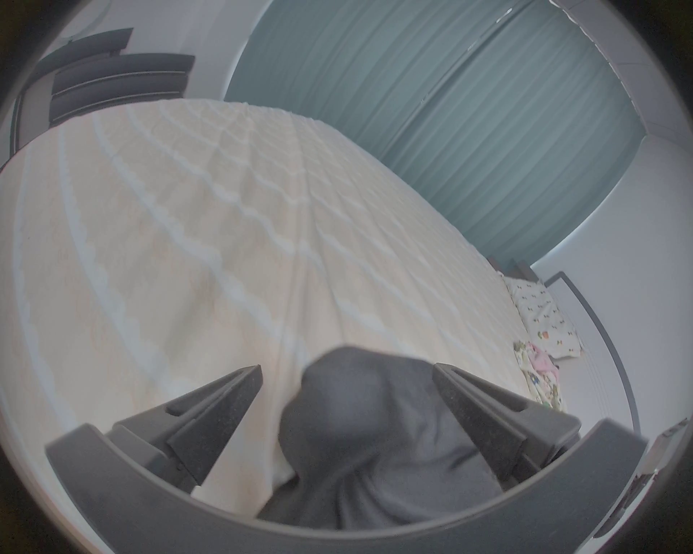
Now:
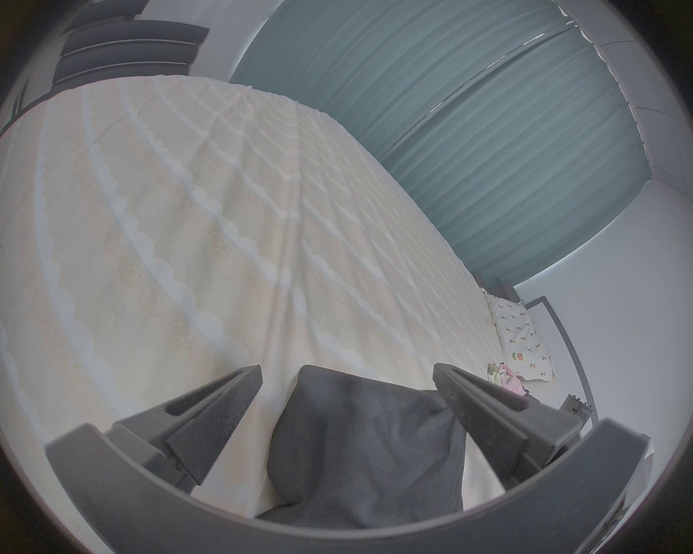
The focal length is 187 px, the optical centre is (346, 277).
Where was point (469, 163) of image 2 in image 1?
[466, 148]
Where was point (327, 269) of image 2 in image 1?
[340, 246]
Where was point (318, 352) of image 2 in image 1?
[340, 314]
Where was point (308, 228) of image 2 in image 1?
[318, 213]
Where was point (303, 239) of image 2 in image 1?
[314, 221]
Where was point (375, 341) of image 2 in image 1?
[393, 308]
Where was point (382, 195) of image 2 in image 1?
[384, 187]
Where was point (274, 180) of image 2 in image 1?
[282, 177]
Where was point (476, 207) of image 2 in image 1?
[480, 191]
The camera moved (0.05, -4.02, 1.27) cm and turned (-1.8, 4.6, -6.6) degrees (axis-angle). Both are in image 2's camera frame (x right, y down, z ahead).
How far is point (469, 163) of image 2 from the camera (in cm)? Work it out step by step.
In image 1: (466, 148)
Lens distortion: too large to triangulate
Depth: about 106.0 cm
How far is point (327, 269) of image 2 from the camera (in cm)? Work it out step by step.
In image 1: (340, 246)
Lens distortion: small
Without the rotation = (340, 246) rotated by (1.8, -4.6, 6.6) degrees = (329, 238)
Disparity in y = 238 - 269 = -31 px
Pixels from centre = 238 - 277 = -39 px
Depth = (focal length * move down - pixels from centre * move ahead) / disparity = (187 * (-4.02) - (-39) * 1.27) / (-31) = (-751.74 - (-49.53)) / (-31) = -702.21 / (-31) = 22.7 cm
